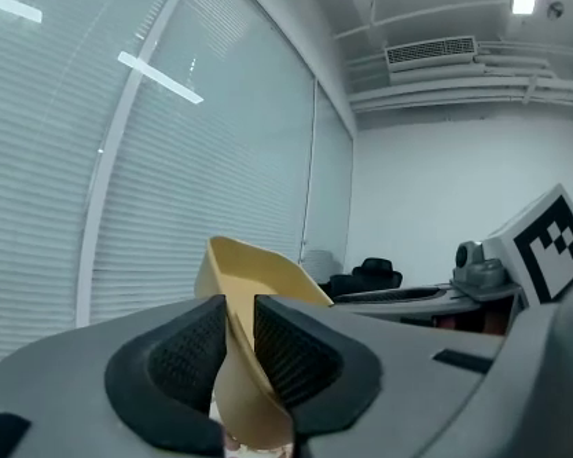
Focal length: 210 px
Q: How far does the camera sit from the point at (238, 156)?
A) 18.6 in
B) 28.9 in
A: B
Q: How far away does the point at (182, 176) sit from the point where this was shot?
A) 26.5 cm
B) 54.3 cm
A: B
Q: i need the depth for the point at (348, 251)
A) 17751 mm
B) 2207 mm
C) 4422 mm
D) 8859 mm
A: B
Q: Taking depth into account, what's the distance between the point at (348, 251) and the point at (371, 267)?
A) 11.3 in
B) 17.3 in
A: A
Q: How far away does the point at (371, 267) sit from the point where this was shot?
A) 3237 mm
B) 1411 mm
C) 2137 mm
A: C
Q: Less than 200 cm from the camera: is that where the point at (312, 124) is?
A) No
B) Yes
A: B
